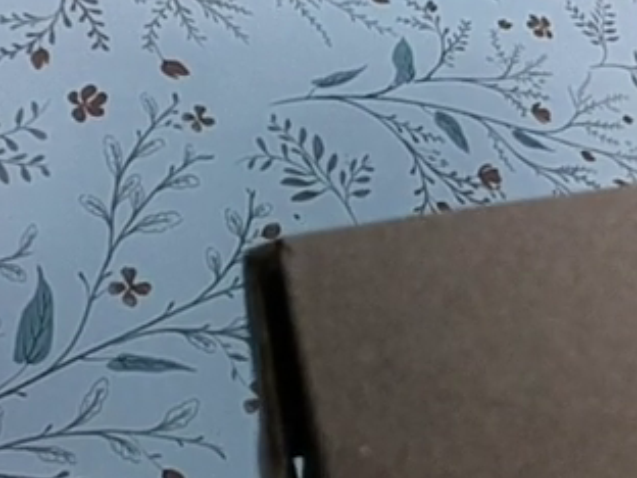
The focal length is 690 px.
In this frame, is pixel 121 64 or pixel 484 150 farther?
pixel 484 150

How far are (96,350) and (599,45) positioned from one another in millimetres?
307

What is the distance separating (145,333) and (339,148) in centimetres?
11.1

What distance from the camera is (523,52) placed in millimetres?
342

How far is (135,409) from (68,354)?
0.030 meters

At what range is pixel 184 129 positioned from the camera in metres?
0.273

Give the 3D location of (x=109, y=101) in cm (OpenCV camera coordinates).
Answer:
(-8.4, -5.6, 26.9)

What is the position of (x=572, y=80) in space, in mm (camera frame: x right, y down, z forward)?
(133, -85, 344)

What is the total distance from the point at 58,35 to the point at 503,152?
8.02 inches

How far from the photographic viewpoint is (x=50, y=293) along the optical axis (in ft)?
0.768

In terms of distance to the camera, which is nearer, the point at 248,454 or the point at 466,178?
the point at 248,454

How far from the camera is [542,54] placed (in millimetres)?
345

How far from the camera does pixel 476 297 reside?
5.3cm

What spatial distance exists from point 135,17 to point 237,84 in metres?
0.056

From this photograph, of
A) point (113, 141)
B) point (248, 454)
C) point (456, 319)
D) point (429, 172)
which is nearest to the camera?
point (456, 319)

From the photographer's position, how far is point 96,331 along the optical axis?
233 mm

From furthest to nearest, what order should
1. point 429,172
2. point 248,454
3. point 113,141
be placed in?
point 429,172, point 113,141, point 248,454

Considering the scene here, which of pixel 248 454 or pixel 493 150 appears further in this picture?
pixel 493 150

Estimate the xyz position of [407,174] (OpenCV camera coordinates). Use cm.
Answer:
(3.7, -2.7, 29.2)

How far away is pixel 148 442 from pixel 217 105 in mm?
137

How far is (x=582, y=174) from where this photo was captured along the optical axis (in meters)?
0.320

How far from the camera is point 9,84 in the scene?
0.261 metres

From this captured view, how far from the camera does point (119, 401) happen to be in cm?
22.6
